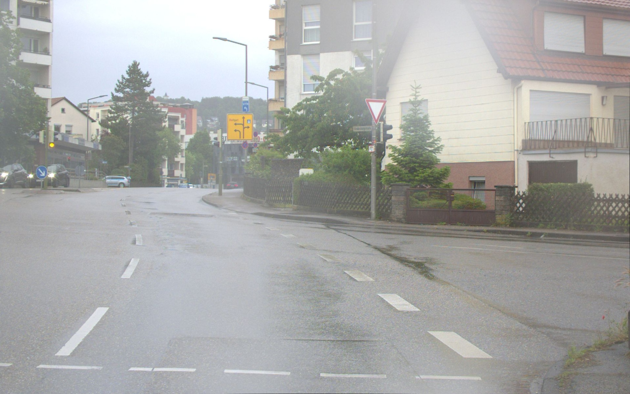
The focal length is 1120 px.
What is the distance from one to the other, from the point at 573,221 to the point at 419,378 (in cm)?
2244

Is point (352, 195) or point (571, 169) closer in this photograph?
point (571, 169)

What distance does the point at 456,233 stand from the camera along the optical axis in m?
27.1

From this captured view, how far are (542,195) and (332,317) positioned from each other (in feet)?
62.3

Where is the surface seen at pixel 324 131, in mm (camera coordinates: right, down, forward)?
(424, -2338, 43024)

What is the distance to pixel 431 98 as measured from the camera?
33.7 m

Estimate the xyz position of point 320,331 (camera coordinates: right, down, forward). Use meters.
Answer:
(0.07, 1.32, 10.79)

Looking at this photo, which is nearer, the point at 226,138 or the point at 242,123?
the point at 226,138

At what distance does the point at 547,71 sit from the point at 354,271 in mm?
19200

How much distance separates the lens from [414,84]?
3905 cm

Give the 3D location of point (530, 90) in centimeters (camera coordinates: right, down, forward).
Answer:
(655, -306, 3379)

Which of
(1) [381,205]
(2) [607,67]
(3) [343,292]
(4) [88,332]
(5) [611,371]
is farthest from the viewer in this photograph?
(2) [607,67]

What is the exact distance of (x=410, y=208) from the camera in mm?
32267

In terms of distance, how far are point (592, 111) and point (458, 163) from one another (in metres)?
4.63

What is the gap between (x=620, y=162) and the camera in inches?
1234

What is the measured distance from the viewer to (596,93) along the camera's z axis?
115ft

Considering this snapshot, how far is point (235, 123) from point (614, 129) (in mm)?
31441

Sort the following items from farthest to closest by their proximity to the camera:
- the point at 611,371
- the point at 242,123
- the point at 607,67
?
the point at 242,123, the point at 607,67, the point at 611,371

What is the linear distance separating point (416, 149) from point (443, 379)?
25032 millimetres

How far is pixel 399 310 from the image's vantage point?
1220cm

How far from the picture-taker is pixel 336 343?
387 inches

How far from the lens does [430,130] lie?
33.3 m

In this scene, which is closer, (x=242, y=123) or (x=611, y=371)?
(x=611, y=371)
